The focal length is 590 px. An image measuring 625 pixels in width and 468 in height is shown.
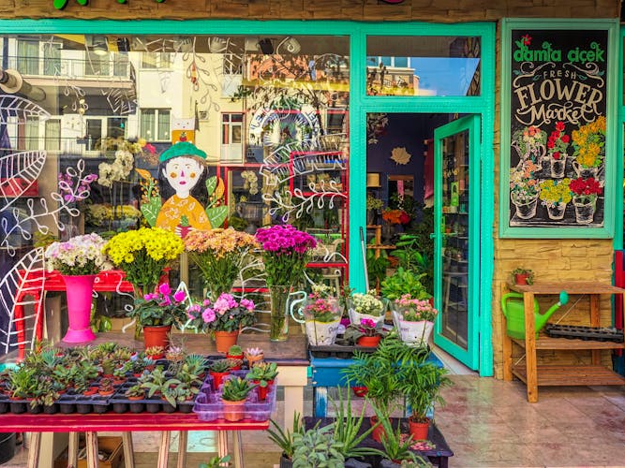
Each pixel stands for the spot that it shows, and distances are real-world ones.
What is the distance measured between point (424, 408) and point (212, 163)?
318 cm

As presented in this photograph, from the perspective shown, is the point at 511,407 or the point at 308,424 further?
the point at 511,407

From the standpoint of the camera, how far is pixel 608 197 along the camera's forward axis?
529 centimetres

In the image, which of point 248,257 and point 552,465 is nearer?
point 552,465

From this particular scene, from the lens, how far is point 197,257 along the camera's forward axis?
146 inches

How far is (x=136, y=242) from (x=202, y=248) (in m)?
0.39

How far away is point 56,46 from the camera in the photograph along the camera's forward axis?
17.3ft

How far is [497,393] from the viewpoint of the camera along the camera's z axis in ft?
16.3

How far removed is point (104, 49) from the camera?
530 centimetres

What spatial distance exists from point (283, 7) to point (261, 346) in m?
3.15

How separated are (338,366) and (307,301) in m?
0.47

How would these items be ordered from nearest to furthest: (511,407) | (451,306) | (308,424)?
1. (308,424)
2. (511,407)
3. (451,306)

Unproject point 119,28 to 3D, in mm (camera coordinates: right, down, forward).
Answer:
(-1718, -1830, 5254)

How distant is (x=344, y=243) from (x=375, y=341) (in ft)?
6.59

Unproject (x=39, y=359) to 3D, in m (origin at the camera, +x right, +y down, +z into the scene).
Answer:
(-1.30, 0.60, 2.81)

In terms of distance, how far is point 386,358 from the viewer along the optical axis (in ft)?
9.85

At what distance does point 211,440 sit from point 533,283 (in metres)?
3.06

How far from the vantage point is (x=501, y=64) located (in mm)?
5224

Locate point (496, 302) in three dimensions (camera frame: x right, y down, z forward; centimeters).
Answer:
(164, 62, 535)

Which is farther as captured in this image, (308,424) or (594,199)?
(594,199)

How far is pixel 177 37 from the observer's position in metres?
5.32

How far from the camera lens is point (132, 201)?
5.33 metres

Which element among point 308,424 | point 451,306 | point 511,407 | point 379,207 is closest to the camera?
point 308,424
